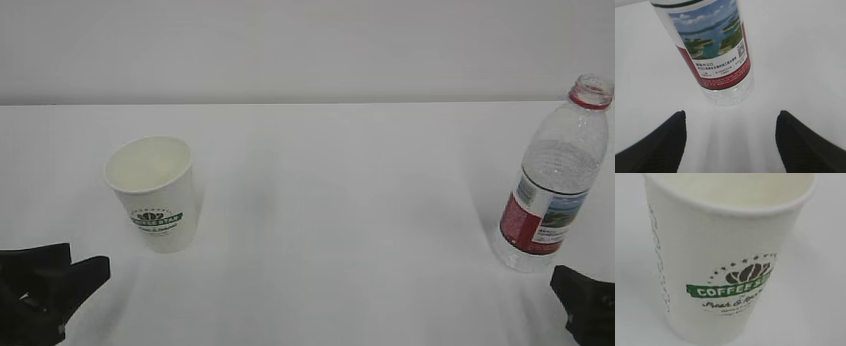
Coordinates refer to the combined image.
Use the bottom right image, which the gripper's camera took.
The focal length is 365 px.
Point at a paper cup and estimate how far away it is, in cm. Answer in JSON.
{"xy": [723, 234], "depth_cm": 15.8}
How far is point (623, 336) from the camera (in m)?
0.237
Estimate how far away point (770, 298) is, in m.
0.284
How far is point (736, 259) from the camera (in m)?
0.173
